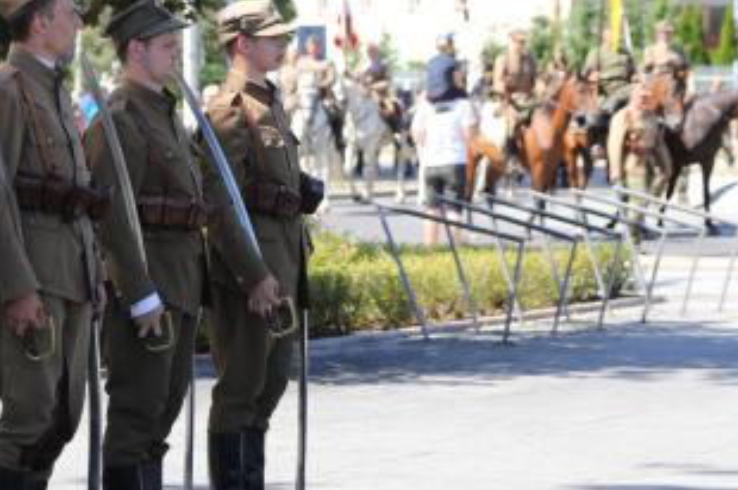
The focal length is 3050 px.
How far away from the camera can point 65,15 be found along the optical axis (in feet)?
31.7

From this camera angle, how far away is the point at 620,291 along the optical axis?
24.1m

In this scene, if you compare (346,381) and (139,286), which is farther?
(346,381)

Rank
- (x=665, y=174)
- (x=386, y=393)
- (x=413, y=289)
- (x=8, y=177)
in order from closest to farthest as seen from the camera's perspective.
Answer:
(x=8, y=177) < (x=386, y=393) < (x=413, y=289) < (x=665, y=174)

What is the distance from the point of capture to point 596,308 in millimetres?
22915

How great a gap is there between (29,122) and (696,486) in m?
4.09

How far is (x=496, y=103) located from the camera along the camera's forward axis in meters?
43.1

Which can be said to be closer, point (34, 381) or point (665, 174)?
point (34, 381)

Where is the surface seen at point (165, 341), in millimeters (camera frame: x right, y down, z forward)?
(-684, 324, 10263)

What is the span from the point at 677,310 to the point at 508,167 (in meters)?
19.3

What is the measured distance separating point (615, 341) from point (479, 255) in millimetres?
2414

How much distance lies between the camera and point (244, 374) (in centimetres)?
1090

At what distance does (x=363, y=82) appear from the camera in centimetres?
5084

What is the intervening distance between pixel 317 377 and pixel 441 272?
3.99 m

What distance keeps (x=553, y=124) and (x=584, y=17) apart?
3741 cm

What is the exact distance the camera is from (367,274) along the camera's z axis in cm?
2052

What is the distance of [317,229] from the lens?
965 inches

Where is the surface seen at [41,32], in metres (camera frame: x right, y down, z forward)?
(-1.04, -0.67, 9.66)

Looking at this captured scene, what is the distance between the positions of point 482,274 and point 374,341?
2.47 metres

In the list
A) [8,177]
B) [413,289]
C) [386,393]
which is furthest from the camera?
[413,289]

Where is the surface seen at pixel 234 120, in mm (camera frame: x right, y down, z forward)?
(-482, -448, 10940)

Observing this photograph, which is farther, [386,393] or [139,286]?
[386,393]

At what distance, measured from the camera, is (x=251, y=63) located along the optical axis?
1098cm
